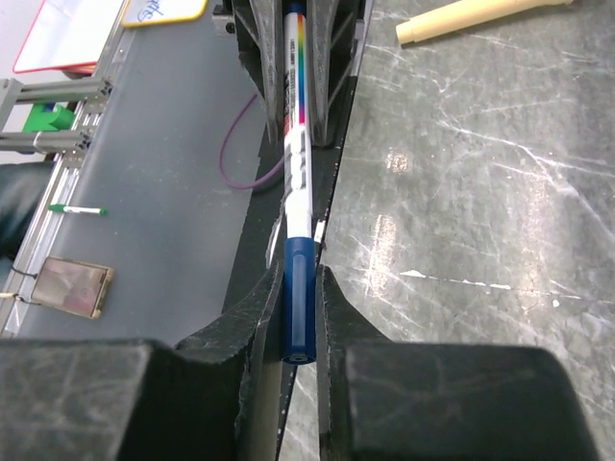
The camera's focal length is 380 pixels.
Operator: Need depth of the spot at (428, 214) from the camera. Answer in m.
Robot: 0.441m.
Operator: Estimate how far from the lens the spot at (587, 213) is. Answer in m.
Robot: 0.382m.
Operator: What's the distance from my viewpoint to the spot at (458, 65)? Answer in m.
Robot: 0.488m.
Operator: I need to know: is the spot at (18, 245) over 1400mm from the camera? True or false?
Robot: False.
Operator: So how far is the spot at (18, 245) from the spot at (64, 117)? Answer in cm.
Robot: 28.2cm.
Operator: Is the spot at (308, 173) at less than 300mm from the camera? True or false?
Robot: True.
